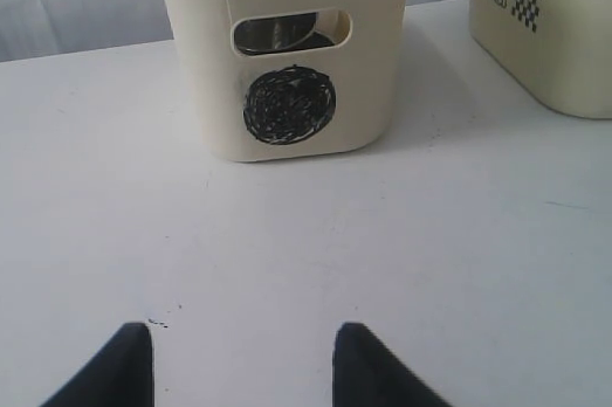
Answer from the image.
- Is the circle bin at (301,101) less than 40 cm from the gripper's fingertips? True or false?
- true
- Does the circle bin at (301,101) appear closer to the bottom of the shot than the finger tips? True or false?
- false
